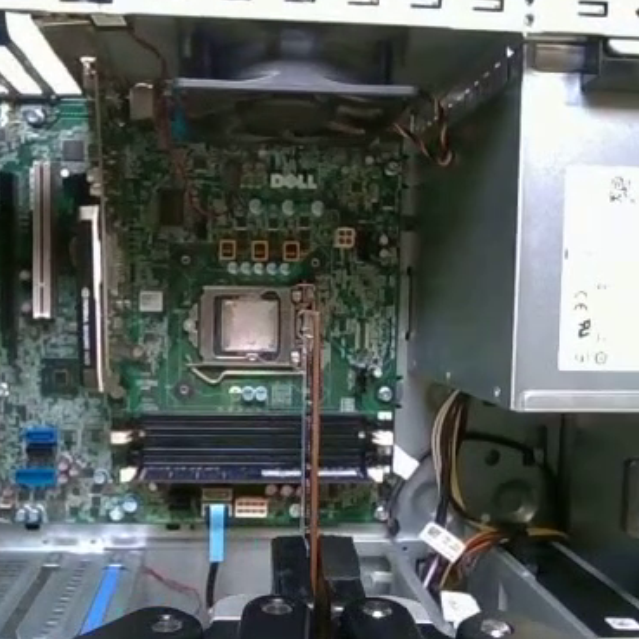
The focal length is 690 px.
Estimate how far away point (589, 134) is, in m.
0.257
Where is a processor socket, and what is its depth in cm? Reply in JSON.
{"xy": [245, 322], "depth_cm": 39.5}
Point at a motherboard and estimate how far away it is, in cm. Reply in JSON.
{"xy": [148, 262], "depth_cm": 39.5}
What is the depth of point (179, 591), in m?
0.426
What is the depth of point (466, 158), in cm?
31.5
